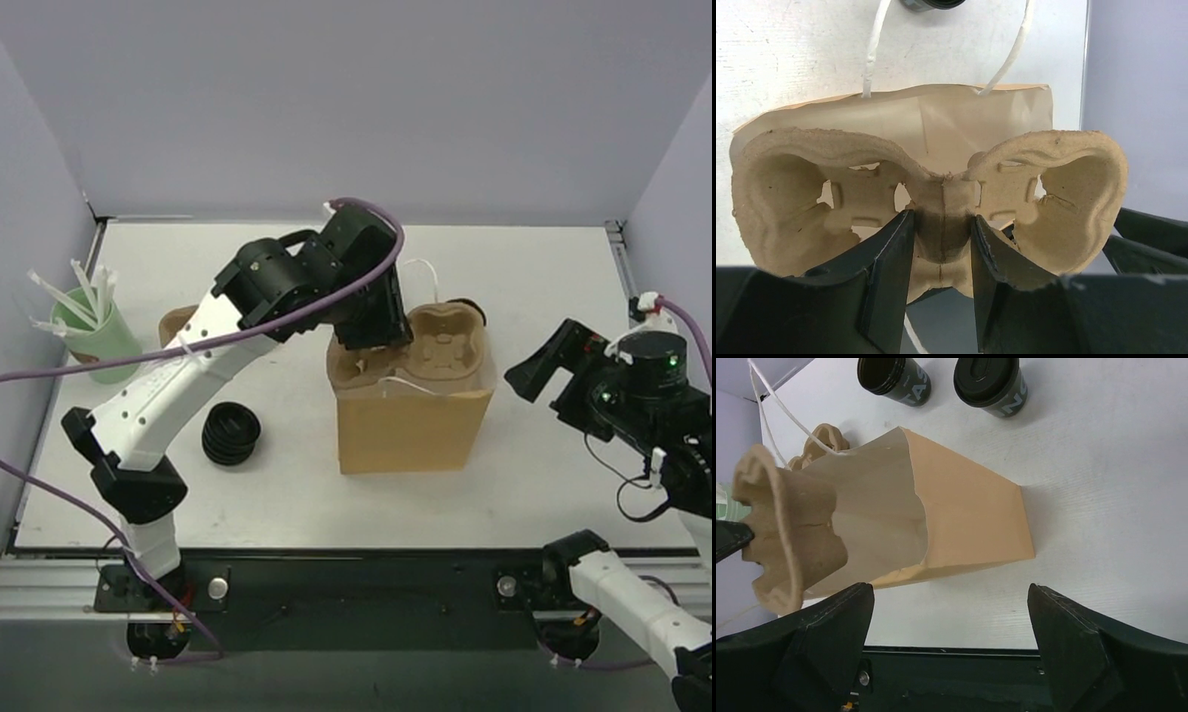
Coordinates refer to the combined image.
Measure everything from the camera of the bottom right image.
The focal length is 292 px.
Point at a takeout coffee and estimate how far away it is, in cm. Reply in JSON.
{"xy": [991, 383], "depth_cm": 35.0}
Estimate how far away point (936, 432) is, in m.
0.52
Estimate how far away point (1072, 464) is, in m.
0.40
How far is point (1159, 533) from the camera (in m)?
0.35
